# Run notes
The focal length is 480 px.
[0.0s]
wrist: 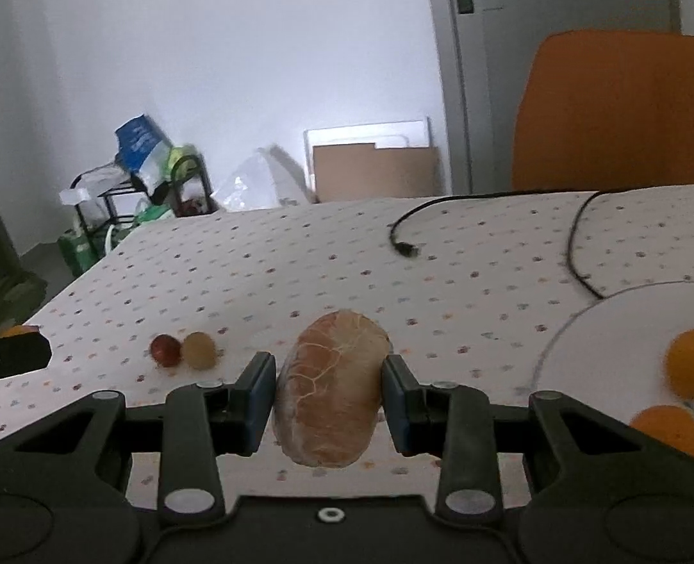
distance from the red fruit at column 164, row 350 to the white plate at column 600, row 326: 291mm
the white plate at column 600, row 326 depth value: 247mm
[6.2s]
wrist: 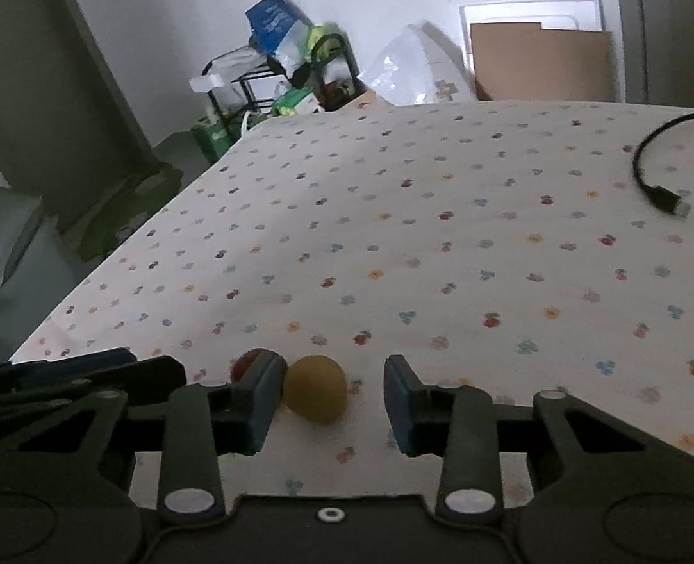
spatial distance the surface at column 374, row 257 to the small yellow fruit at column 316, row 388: 95mm
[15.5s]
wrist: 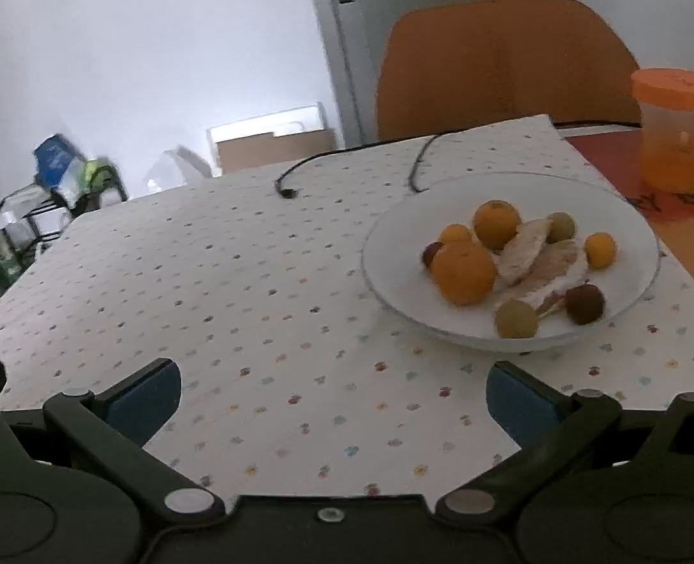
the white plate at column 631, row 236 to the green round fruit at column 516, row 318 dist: 122mm
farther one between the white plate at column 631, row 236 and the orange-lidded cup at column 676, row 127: The orange-lidded cup
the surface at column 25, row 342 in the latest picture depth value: 401mm
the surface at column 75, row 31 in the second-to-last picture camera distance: 2039mm
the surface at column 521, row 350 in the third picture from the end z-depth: 292mm
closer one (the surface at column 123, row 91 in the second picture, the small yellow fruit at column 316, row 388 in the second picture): The small yellow fruit at column 316, row 388 in the second picture
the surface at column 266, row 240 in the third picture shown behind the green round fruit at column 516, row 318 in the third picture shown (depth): 195mm
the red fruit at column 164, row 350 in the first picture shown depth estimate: 330mm
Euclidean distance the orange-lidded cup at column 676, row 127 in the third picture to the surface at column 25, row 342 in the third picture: 666mm
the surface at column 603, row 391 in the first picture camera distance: 228mm
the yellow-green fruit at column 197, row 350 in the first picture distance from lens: 326mm
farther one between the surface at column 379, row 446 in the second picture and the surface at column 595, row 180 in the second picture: The surface at column 595, row 180 in the second picture
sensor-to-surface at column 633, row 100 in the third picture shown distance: 652mm
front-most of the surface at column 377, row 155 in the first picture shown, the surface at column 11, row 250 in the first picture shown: The surface at column 377, row 155 in the first picture shown
